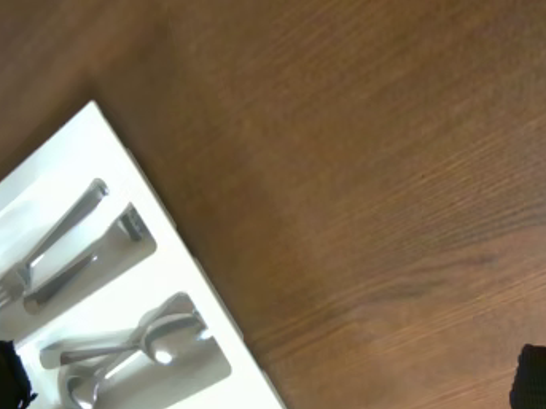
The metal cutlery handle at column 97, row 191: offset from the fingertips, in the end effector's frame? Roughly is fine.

The fingertips will meet the metal cutlery handle at column 97, row 191 after a gripper-frame move of 14cm to the left, 12cm down and 31cm forward.

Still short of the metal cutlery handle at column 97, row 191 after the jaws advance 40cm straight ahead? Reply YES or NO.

NO

